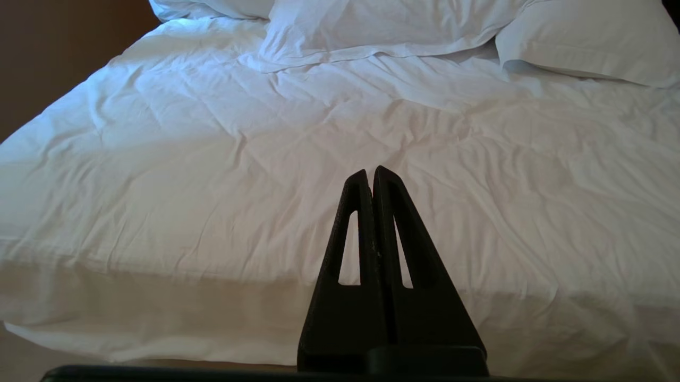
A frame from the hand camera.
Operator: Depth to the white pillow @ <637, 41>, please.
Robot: Roughly 31.2 inches.
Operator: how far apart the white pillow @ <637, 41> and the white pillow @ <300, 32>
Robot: Roughly 32.1 inches.
